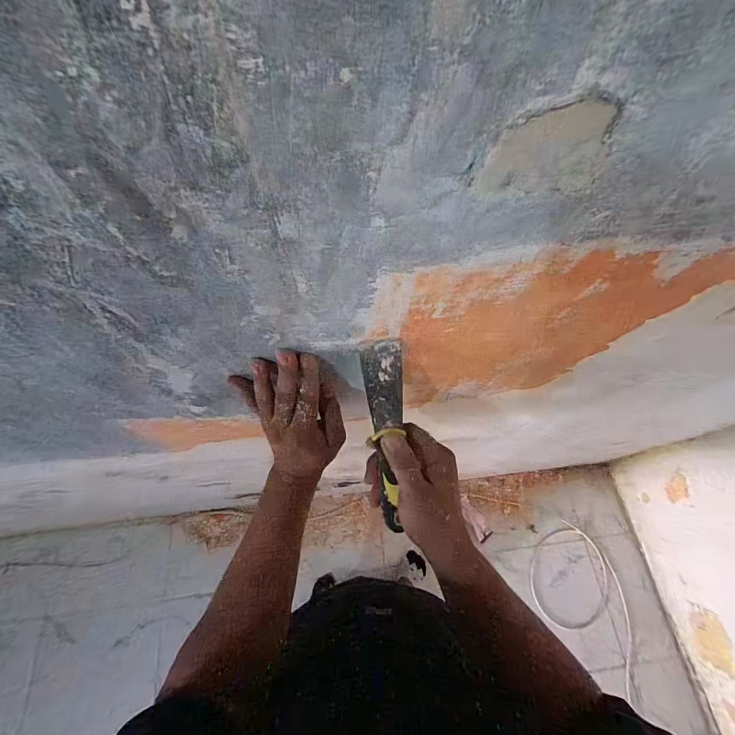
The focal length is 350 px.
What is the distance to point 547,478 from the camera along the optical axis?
145.6 cm

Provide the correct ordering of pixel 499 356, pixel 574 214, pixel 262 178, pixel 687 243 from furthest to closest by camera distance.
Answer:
pixel 499 356 > pixel 687 243 > pixel 574 214 > pixel 262 178

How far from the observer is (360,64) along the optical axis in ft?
0.401

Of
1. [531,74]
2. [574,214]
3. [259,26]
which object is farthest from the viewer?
[574,214]

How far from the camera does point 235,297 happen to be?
0.760 ft

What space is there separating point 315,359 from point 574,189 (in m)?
0.222

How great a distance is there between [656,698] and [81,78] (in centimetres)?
187.9

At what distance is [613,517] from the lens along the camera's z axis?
1402 mm

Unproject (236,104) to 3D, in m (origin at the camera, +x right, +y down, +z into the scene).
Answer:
(-0.048, -0.097, 0.129)

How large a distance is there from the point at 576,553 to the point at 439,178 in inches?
64.07

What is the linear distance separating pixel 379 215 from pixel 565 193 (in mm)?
98

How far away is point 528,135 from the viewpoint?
0.153 m

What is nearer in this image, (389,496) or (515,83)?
(515,83)

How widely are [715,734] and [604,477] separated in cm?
78.5

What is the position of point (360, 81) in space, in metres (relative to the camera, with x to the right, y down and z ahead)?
(-0.003, -0.103, 0.127)

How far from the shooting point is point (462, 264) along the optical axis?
22.8cm

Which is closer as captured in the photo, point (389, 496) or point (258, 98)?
point (258, 98)

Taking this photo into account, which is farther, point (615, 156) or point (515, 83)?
point (615, 156)

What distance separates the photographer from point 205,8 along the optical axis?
0.105m

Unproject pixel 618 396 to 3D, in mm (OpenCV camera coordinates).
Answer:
(961, 110, 1346)

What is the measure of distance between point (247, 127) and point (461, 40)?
0.271 ft

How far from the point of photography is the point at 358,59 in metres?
0.121

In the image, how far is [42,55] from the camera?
0.363 feet
